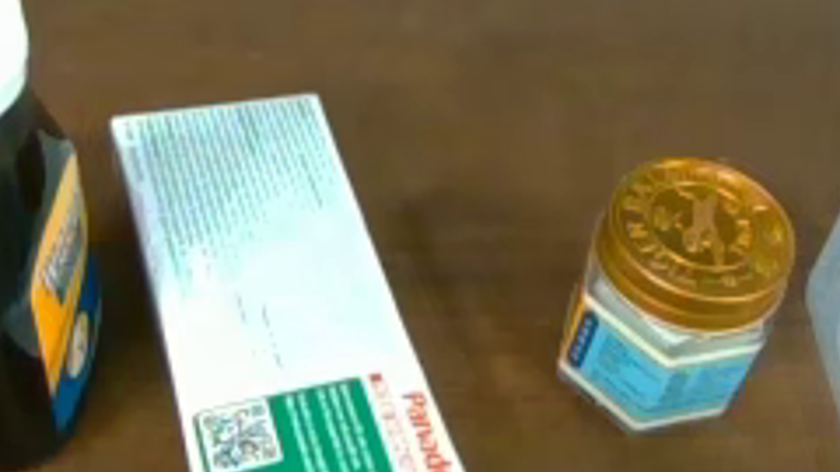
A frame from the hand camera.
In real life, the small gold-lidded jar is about 0.061 metres long.
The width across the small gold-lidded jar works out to 0.038 metres.
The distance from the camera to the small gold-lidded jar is 0.226 metres.
